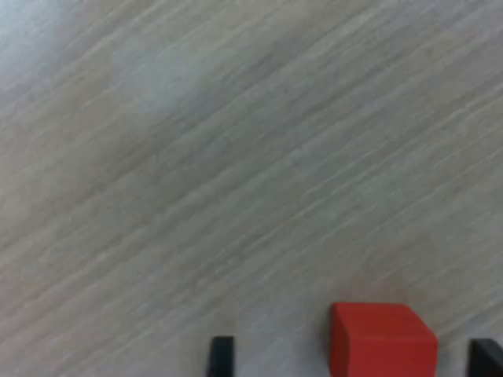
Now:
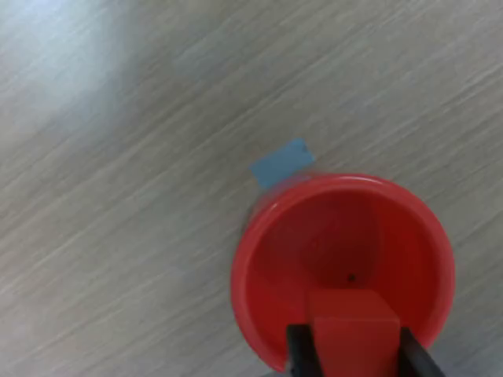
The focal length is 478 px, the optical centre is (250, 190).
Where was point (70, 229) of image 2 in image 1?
out of view
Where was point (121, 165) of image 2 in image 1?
out of view
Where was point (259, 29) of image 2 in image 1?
out of view
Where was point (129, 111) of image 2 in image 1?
out of view
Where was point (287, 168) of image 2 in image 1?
out of view
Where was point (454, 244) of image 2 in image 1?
out of view
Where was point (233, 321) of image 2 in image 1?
out of view
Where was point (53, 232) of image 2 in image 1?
out of view
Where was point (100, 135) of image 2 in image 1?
out of view
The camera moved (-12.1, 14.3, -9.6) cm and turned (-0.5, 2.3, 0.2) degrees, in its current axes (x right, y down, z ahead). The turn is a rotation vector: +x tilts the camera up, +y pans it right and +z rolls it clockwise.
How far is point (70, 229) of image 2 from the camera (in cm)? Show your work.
Same point in image 1: out of view, so can't triangulate
Depth by eye ≈ 26.9 cm
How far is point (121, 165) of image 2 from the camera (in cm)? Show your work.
Same point in image 1: out of view, so can't triangulate
Depth by eye ≈ 26.5 cm
